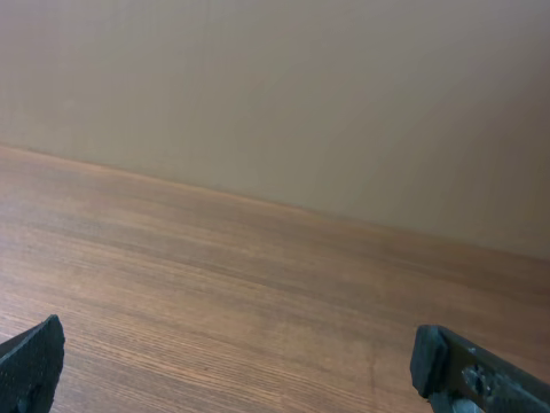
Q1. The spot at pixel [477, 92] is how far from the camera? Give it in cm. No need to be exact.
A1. Looks like 55 cm.

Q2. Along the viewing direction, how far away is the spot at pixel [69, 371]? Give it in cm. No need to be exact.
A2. The camera is 28 cm from the spot at pixel [69, 371].

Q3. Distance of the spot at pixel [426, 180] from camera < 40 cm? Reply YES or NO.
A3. NO

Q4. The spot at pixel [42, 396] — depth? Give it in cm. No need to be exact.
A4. The spot at pixel [42, 396] sits about 8 cm away.

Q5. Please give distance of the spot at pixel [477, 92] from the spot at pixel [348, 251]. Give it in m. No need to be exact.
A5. About 0.29 m apart.

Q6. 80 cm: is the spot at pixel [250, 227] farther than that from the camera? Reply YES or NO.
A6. NO

